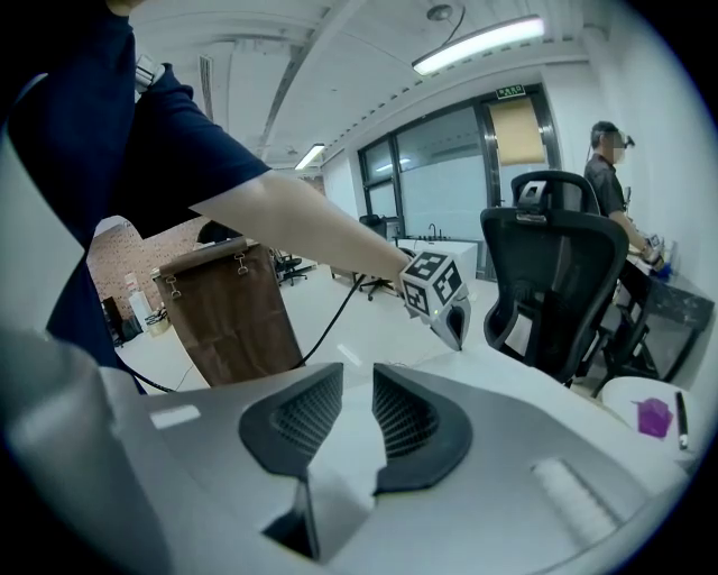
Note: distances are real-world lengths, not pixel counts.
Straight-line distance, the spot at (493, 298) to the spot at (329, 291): 2.38 metres.
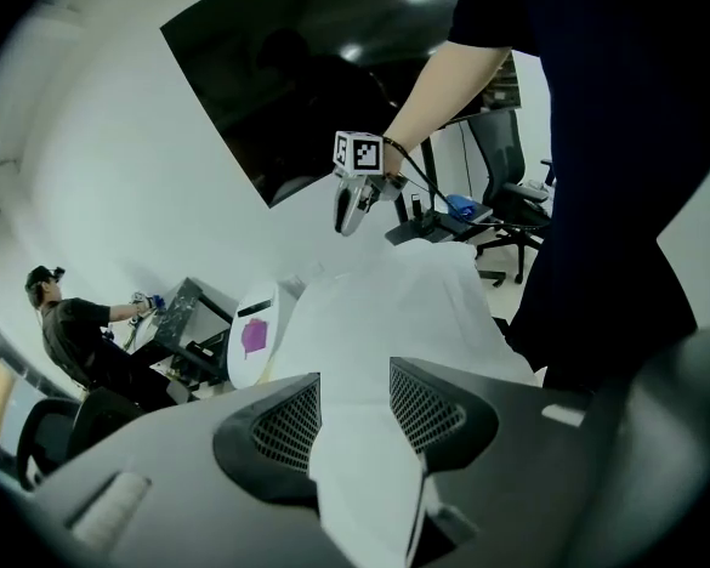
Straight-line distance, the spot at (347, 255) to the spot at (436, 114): 1.02 metres.
